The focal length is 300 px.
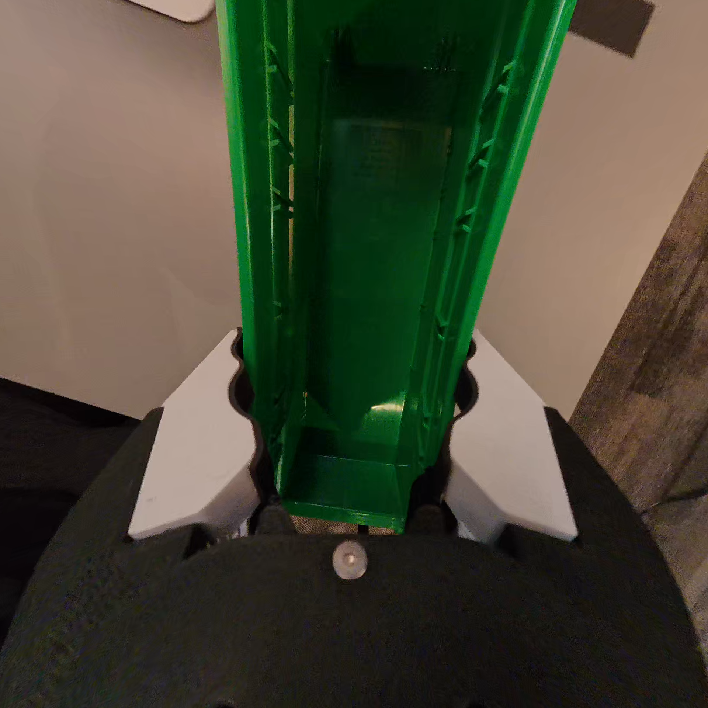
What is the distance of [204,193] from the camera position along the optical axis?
1.121 feet

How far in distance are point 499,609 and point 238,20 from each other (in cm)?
15.4

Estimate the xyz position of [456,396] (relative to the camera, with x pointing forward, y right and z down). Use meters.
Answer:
(0.109, 0.038, 0.016)

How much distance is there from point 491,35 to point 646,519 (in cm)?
172.2

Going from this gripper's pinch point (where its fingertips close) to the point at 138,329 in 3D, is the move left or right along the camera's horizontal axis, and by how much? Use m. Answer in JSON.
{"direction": "left", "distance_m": 0.271}

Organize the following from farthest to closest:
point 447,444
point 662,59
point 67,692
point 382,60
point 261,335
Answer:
point 662,59 → point 382,60 → point 261,335 → point 447,444 → point 67,692

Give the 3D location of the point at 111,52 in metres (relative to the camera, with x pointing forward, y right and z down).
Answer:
(0.315, -0.257, -0.319)

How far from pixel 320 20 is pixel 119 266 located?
352 mm

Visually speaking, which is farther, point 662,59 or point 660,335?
point 660,335

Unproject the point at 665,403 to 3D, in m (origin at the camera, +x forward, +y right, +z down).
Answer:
(1.075, 1.126, 0.181)

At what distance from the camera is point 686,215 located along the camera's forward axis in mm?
946

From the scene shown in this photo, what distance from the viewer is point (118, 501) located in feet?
0.200

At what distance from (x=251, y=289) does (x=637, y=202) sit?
446 millimetres

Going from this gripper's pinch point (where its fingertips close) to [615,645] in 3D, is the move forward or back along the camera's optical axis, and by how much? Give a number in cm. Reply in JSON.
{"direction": "back", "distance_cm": 10.9}

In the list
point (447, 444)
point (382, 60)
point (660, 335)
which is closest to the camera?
point (447, 444)

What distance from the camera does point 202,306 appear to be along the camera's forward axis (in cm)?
36.7

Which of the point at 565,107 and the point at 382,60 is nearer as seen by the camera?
the point at 382,60

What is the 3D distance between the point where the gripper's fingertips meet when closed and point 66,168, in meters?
0.425

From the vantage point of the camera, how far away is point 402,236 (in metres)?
0.173

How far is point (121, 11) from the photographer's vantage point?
30.8 cm

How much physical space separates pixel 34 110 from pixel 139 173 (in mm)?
124

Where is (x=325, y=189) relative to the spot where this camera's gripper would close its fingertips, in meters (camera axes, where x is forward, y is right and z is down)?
(0.017, -0.017, -0.079)

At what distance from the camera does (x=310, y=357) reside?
0.662 feet

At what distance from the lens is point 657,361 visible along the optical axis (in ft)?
3.424

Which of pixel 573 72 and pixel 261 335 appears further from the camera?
pixel 573 72

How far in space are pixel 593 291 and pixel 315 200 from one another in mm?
359

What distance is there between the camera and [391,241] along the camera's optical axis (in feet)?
0.573
